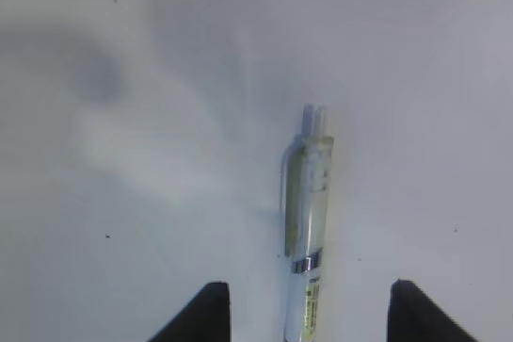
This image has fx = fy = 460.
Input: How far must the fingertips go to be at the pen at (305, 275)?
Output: Close to 54 mm.
